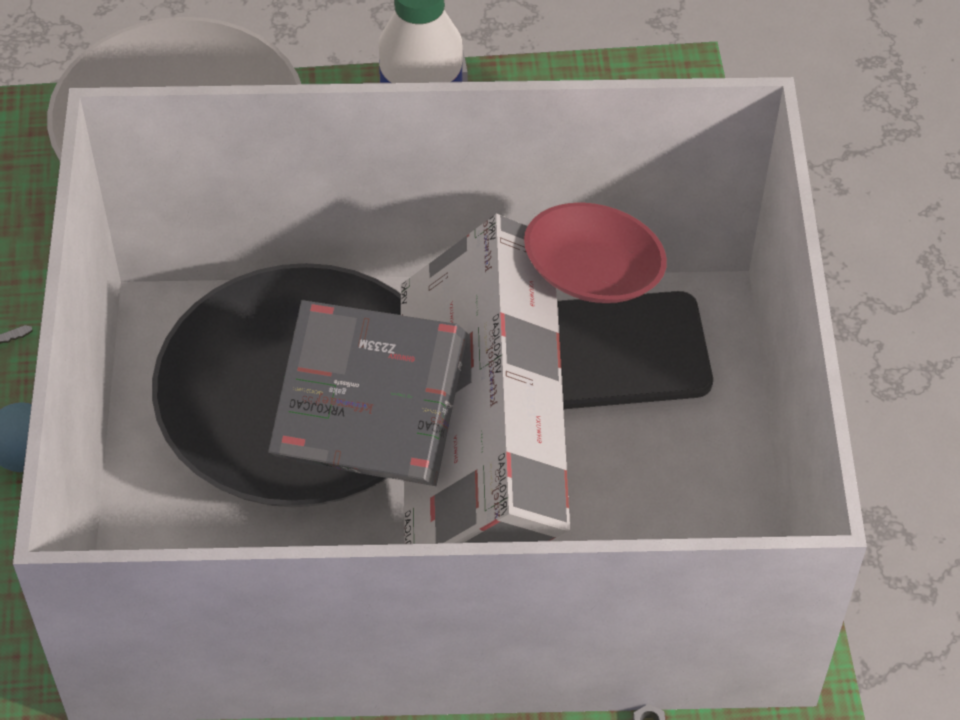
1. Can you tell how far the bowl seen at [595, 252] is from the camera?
~44.8 inches
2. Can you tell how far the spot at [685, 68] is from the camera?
~54.4 inches
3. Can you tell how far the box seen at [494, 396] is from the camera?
~42.2 inches
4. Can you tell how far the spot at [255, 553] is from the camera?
~38.1 inches
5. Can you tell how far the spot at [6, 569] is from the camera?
~45.5 inches
